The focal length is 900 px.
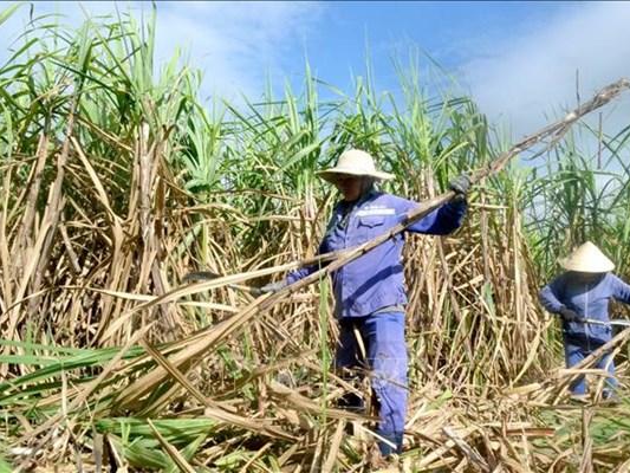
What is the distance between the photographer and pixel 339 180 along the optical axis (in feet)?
12.5

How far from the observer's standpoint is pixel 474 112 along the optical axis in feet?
17.2

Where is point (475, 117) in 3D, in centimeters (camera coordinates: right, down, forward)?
(94, -70, 525)

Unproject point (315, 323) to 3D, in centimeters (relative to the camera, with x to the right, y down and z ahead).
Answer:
(0, 44, 458)

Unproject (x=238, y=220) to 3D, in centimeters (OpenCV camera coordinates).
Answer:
(-38, -8, 441)

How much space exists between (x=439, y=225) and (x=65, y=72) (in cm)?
166

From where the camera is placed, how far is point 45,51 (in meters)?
3.89

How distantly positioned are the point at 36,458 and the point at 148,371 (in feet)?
1.26

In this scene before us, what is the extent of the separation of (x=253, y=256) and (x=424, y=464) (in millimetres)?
2366

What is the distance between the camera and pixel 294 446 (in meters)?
2.64

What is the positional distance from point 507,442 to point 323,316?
78 centimetres

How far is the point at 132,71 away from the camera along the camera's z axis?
3901mm

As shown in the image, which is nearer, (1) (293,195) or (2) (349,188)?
(2) (349,188)

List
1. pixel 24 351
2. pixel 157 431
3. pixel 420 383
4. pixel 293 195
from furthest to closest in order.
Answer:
1. pixel 293 195
2. pixel 420 383
3. pixel 24 351
4. pixel 157 431

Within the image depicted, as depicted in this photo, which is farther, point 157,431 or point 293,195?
point 293,195

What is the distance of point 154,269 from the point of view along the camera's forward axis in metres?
3.58

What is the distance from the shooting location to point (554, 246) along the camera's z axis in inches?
222

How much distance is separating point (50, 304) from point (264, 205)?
155cm

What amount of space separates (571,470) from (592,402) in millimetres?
606

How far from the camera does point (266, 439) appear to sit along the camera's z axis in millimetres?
2734

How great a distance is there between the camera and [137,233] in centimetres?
362

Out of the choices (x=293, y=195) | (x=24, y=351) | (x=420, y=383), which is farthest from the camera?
(x=293, y=195)
